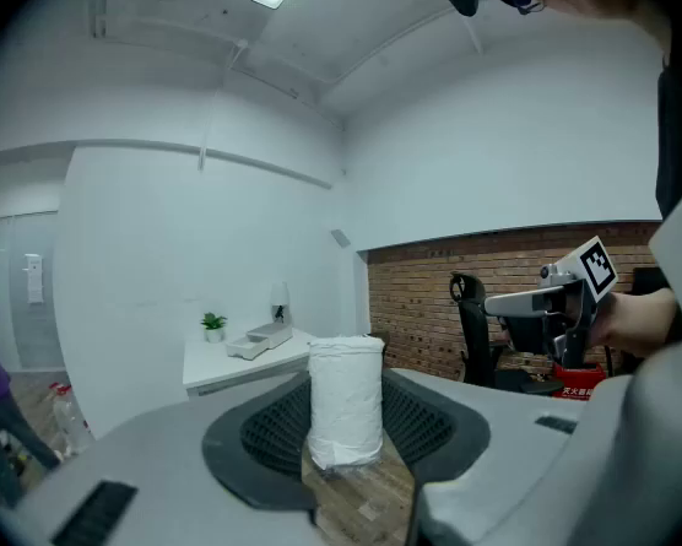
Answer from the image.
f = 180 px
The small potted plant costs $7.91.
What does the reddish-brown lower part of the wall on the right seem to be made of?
Brick
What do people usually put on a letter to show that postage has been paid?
A postage stamp
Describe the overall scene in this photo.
This is a wide-angle view of an indoor room with pale walls and a section of brown wall on the right. A white cylindrical object stands in the middle foreground, with a white desk holding a small potted plant behind it. On the right, a person's arm is beside a handheld device with a black-and-white square marker, and part of another person shows at the left edge.
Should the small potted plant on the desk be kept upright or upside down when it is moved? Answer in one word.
Upright
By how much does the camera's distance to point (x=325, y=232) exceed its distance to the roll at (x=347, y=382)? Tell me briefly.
Estimated 5.9 ft.
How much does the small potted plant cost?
The small potted plant costs $7.91.
